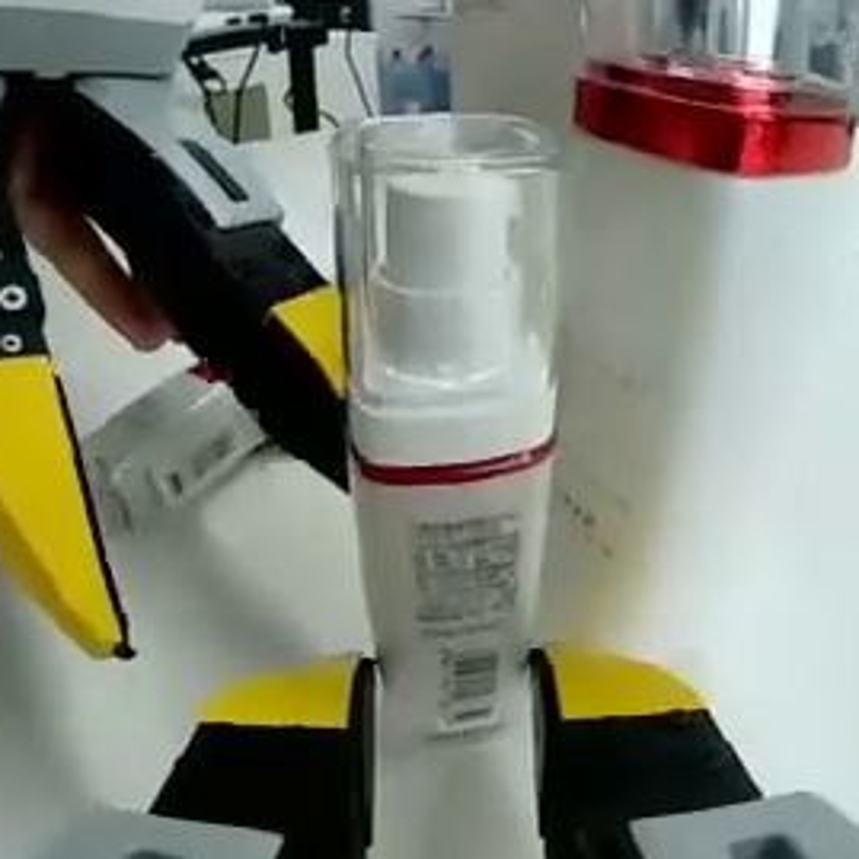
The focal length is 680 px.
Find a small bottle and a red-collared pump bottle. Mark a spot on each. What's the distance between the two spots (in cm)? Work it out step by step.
Small bottle: pixel (445, 199), depth: about 6.9 cm
Red-collared pump bottle: pixel (707, 158), depth: about 7.9 cm
Offset across the image: about 3.4 cm
Depth offset = 7.9 - 6.9 = 1.0 cm
Total distance = sqrt(offset across the image^2 + depth offset^2) = sqrt(3.4^2 + 1.0^2) = 3.5 cm
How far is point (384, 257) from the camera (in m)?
0.07
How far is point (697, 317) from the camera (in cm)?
8.9
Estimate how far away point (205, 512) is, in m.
0.20
